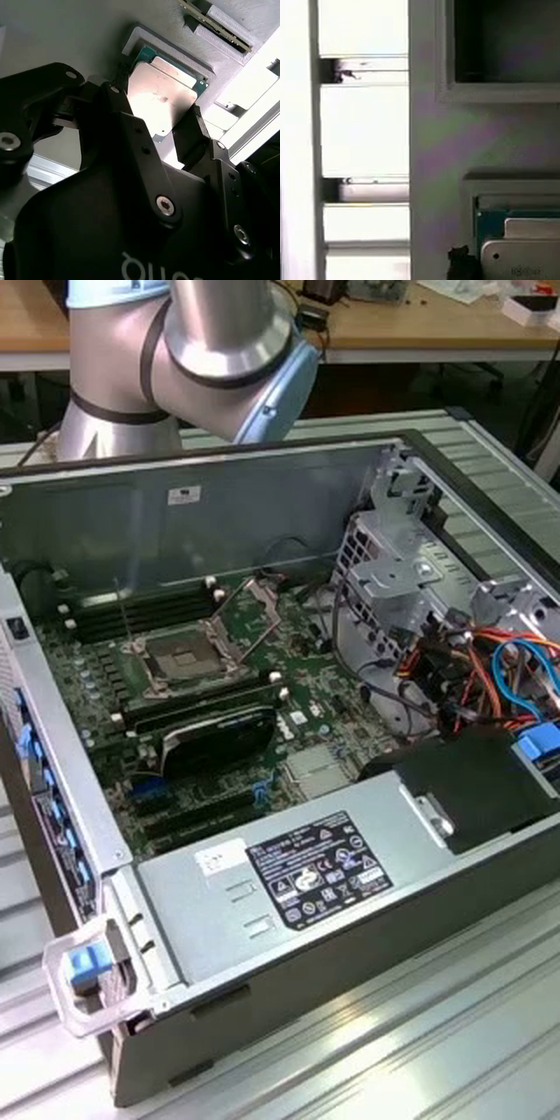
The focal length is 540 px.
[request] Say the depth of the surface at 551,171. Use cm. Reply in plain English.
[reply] Estimated at 16.6 centimetres.
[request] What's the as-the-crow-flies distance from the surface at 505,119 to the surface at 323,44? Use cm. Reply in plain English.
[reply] Looks like 6.5 centimetres.
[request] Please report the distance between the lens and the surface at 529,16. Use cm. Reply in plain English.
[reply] Maybe 16.3 centimetres.
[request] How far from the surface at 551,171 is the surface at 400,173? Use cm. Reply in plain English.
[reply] Straight line: 5.0 centimetres.
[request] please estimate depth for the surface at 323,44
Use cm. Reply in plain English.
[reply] Approximately 18.3 centimetres.
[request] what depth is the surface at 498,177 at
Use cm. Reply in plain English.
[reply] Estimated at 17.6 centimetres.
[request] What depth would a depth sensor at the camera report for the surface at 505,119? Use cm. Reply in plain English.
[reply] Looks like 16.8 centimetres.
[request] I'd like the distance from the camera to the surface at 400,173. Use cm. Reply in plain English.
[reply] It's roughly 18.3 centimetres from the lens.
